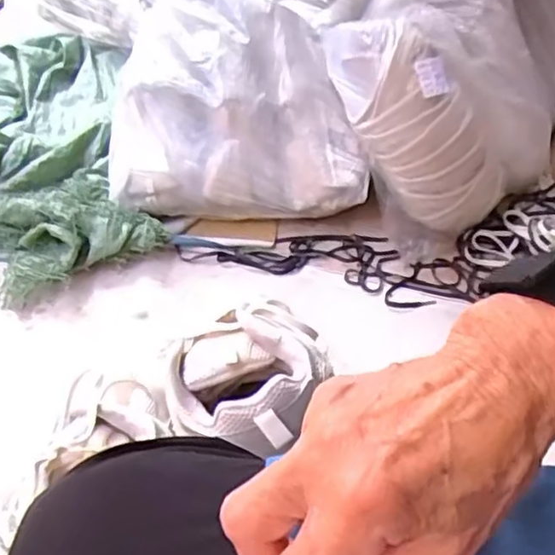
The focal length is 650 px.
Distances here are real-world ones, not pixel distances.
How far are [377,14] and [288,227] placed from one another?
1.177 ft

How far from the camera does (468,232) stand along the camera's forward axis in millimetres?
1033

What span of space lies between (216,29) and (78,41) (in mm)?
550

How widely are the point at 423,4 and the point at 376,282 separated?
1.510 feet

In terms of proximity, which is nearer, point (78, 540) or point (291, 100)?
point (78, 540)

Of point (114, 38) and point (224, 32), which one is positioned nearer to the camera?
point (224, 32)

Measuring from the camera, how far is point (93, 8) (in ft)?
4.950

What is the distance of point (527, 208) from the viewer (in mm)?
1074

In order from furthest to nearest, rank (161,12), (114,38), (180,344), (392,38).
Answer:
1. (114,38)
2. (161,12)
3. (392,38)
4. (180,344)

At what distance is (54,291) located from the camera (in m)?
0.967

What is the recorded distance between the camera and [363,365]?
0.873 m

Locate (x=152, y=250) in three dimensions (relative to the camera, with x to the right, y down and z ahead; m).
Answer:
(-0.193, -0.042, 1.010)

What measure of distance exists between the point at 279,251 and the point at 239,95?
0.832 feet

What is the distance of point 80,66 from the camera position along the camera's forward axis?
57.43 inches

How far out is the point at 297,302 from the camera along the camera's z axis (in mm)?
950

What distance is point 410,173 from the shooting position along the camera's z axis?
0.951 meters

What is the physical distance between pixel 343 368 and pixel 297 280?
170 mm

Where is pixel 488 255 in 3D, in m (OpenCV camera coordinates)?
(0.326, -0.034, 0.996)

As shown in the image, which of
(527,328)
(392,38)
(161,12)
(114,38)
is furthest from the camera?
(114,38)

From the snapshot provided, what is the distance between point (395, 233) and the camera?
3.335 ft

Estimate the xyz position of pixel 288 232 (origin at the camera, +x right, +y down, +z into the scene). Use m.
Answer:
(0.019, -0.074, 1.068)

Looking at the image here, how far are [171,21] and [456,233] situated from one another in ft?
1.923

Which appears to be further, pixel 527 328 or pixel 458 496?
pixel 527 328
